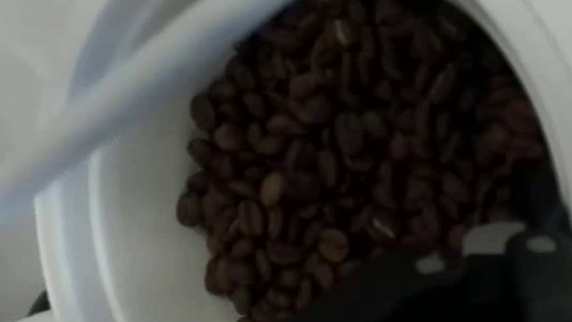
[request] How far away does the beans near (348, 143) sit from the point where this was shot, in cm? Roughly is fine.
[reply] 19 cm.
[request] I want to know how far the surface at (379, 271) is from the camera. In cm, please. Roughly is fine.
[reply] 12 cm.
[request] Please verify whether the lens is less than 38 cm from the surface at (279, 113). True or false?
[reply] True.
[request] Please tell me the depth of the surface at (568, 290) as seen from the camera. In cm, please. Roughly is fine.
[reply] 11 cm.
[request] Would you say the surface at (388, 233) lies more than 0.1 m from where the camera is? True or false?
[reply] True.
